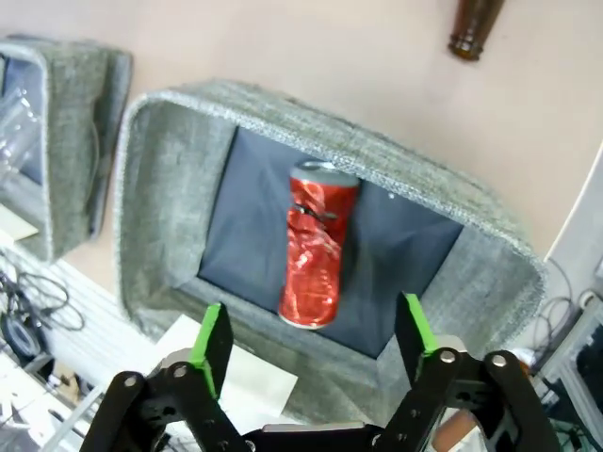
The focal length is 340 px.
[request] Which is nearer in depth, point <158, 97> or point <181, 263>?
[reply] point <158, 97>
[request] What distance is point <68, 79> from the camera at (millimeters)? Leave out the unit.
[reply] 213
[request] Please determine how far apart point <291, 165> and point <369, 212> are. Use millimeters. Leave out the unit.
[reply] 74
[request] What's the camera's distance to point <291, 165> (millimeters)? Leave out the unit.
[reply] 275
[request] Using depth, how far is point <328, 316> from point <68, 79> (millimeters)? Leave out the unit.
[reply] 291
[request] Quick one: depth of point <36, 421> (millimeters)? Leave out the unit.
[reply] 645
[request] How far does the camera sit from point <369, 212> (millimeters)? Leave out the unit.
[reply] 274
